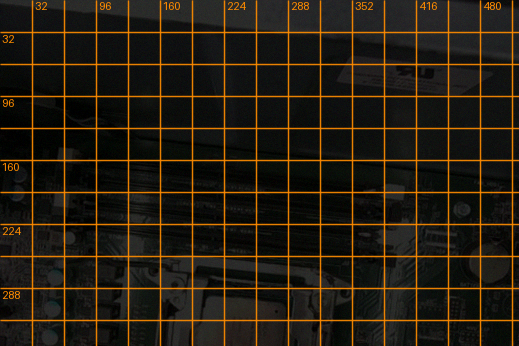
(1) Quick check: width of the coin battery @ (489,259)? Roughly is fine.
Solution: Maybe 0.02 metres.
